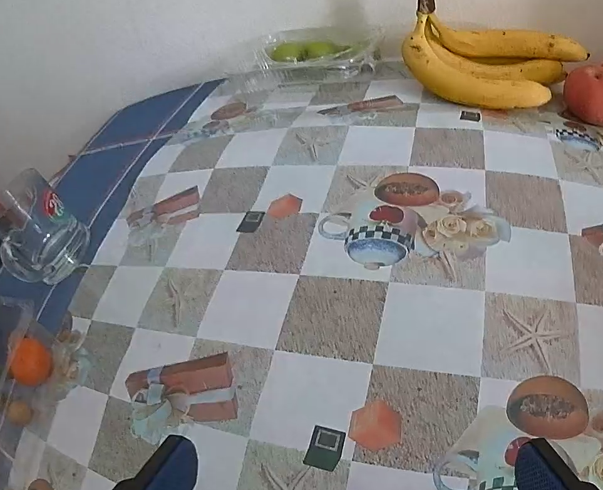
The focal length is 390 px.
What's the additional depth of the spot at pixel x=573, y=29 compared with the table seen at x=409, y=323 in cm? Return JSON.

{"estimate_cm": 12.0}

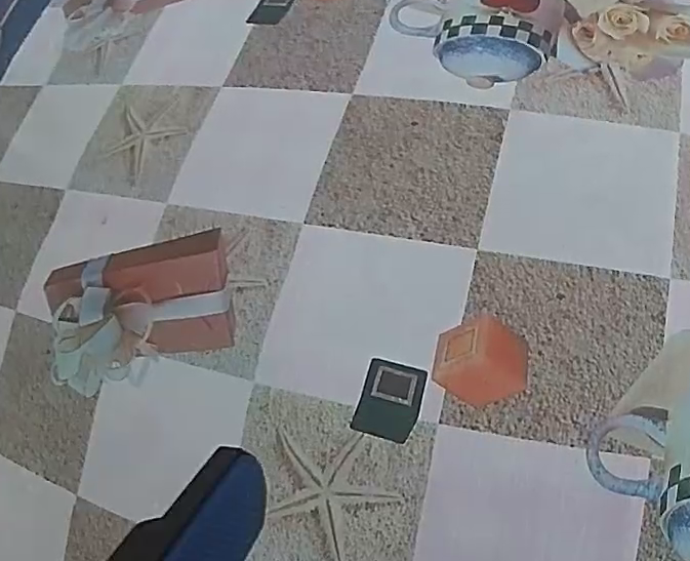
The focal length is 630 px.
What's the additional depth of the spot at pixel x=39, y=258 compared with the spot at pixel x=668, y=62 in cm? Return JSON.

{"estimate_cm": 5.1}

